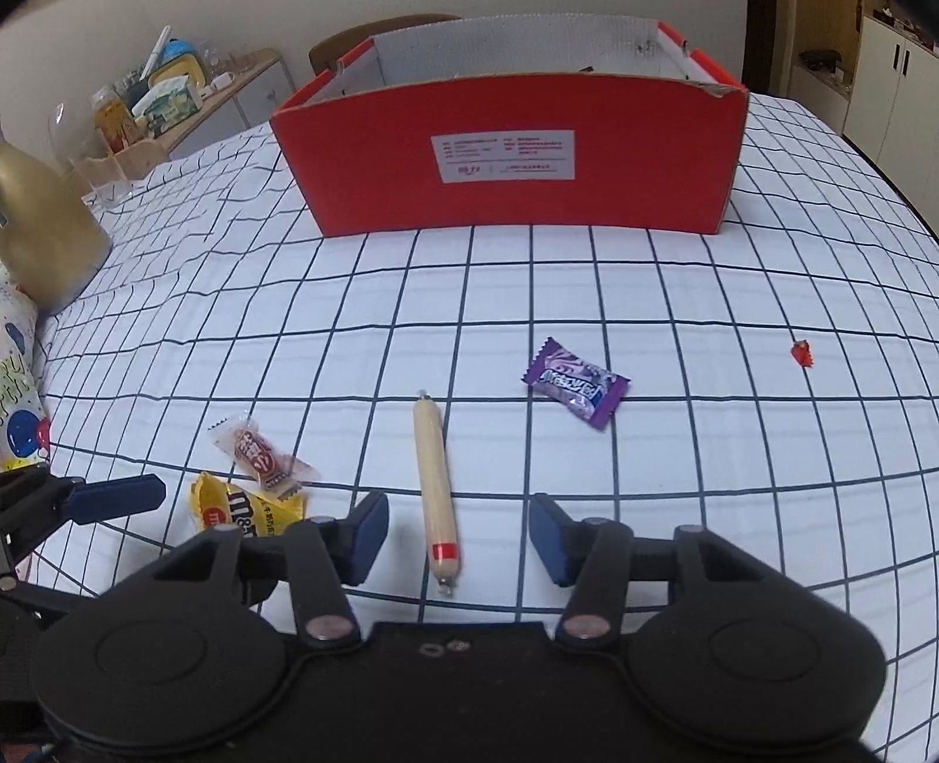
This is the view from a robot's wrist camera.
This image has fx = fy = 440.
Based on the photo, the length of the purple candy is estimated at 4.3cm.
The photo places the reddish snack at <800, 351> at a depth of 17.8cm.
The camera sees the red box at a depth of 18.7cm.
